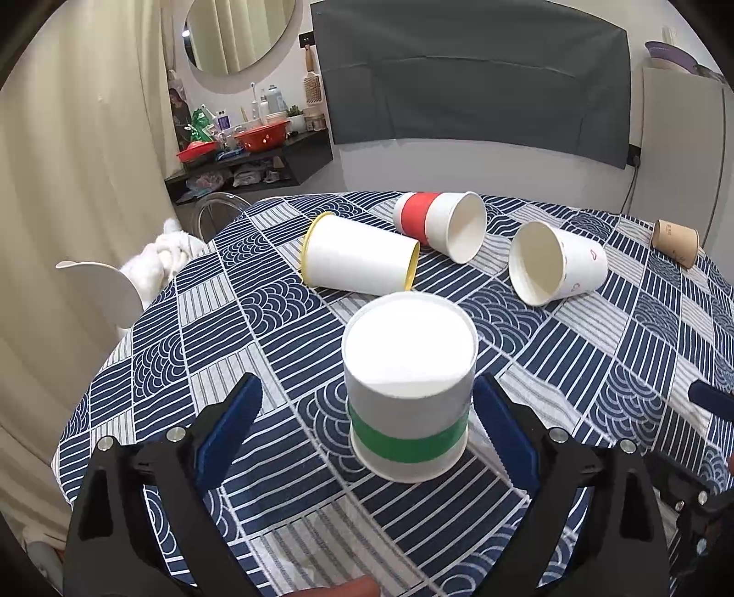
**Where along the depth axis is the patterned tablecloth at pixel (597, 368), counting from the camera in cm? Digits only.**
16.8

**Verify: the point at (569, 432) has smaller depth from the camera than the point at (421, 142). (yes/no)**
Yes.

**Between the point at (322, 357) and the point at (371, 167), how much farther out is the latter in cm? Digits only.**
78.6

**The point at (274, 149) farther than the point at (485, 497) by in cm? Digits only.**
59.6

